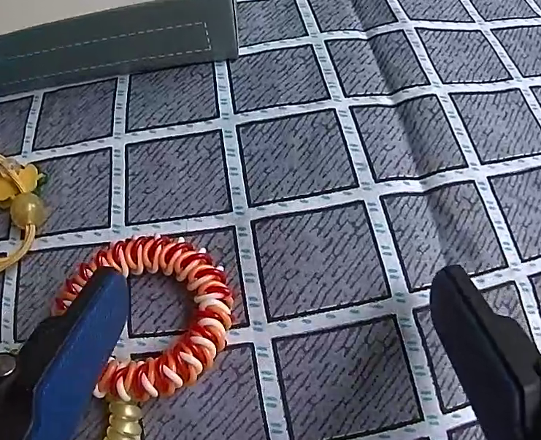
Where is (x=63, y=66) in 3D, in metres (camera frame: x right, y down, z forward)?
(-0.090, -0.063, 0.171)

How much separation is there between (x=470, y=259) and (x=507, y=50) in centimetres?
11.0

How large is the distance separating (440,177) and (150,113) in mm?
112

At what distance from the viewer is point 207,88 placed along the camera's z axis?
175mm

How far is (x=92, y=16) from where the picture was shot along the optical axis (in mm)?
149

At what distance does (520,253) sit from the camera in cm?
13.6

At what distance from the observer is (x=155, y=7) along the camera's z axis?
0.494 ft

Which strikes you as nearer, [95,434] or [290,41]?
[95,434]

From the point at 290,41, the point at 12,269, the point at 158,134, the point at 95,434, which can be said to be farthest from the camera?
the point at 290,41

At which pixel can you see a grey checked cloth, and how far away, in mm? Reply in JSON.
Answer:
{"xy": [436, 94], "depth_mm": 166}

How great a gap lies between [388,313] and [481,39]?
138 mm

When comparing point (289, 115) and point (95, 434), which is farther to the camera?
point (289, 115)

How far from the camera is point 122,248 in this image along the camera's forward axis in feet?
0.444

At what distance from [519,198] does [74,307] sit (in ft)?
0.478

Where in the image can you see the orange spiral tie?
[180, 313]

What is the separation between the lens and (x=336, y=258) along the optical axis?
5.53 inches

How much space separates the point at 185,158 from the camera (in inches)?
6.33

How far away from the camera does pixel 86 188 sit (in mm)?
158

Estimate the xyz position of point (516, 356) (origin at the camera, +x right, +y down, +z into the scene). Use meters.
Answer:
(0.046, 0.028, 0.074)
